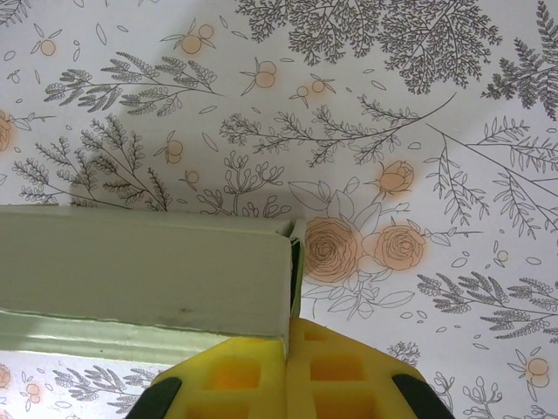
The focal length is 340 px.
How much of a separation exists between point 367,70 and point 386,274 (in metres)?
0.115

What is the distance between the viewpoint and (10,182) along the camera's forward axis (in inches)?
8.42

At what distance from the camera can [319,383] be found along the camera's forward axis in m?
0.063

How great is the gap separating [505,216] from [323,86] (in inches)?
4.88

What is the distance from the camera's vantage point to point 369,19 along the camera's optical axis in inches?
7.29

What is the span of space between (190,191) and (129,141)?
4.8 cm

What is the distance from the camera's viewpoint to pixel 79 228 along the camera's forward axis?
0.345 ft

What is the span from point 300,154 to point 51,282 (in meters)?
0.138

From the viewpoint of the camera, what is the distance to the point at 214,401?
58mm

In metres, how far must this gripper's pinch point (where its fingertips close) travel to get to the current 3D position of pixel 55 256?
0.069

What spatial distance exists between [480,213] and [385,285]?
66 millimetres

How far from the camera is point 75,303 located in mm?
83

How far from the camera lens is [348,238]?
0.644ft

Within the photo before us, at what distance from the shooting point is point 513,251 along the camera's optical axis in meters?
0.188

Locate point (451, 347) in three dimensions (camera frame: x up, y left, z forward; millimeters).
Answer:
(-80, -99, 196)

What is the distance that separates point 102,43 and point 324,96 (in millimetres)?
136

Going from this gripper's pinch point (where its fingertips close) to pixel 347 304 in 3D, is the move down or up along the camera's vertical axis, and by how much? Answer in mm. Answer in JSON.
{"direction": "down", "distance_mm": 20}

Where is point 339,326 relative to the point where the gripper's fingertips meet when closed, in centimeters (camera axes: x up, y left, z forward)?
(-3.4, -3.3, 10.8)

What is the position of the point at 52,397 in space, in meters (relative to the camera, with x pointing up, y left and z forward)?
(-0.125, 0.152, 0.224)

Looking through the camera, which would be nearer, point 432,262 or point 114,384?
point 432,262

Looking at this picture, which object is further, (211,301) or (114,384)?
(114,384)

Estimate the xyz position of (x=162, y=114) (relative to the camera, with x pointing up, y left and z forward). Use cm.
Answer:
(5.6, 7.0, 20.1)

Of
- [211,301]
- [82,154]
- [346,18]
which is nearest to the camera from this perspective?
[211,301]

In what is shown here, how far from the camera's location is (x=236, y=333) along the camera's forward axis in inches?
3.02

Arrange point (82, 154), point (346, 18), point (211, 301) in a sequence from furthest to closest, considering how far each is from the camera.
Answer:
point (82, 154) > point (346, 18) > point (211, 301)

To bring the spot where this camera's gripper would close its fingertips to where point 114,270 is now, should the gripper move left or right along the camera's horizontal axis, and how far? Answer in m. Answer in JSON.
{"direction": "left", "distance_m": 0.046}

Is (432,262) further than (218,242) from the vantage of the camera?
Yes
